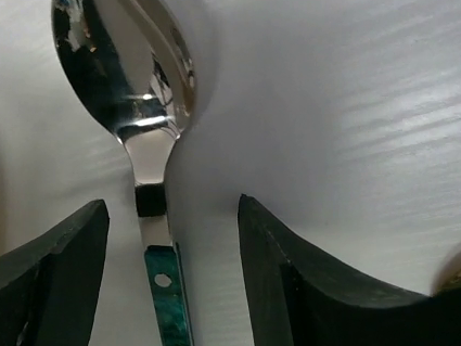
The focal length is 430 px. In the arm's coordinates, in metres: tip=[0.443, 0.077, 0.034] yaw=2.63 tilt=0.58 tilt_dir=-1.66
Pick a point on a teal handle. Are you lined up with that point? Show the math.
Teal handle: at (162, 259)
Where the gripper would land: (172, 207)
Error right in the image ≈ -0.004 m
Error up in the image ≈ -0.020 m
Image right, in the arm's axes = (cos(yaw), sin(yaw)) = (cos(2.63), sin(2.63)) = (-0.872, 0.490)
Image up, in the arm's axes = (-sin(yaw), cos(yaw)) = (-0.490, -0.872)
Move = error right × image right + error up × image up = -0.004 × (-0.872, 0.490) + (-0.020) × (-0.490, -0.872) = (0.013, 0.015) m
New position = tip + move = (0.443, 0.077) + (0.013, 0.015) = (0.456, 0.092) m
Distance to move = √(0.013² + 0.015²) = 0.01985 m
Lined up (within 0.02 m)? 0.01985 < 0.02, so yes
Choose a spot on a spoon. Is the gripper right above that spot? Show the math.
Spoon: at (122, 50)
Where the gripper would land: (172, 207)
Error right in the image ≈ -0.005 m
Error up in the image ≈ 0.057 m
Image right, in the arm's axes = (cos(yaw), sin(yaw)) = (cos(2.63), sin(2.63)) = (-0.872, 0.490)
Image up, in the arm's axes = (-sin(yaw), cos(yaw)) = (-0.490, -0.872)
Move = error right × image right + error up × image up = -0.005 × (-0.872, 0.490) + 0.057 × (-0.490, -0.872) = (-0.024, -0.052) m
New position = tip + move = (0.443, 0.077) + (-0.024, -0.052) = (0.419, 0.025) m
Distance to move = √((-0.024)² + (-0.052)²) = 0.057 m
Lined up (within 0.02 m)? 0.057 ≥ 0.02, so no
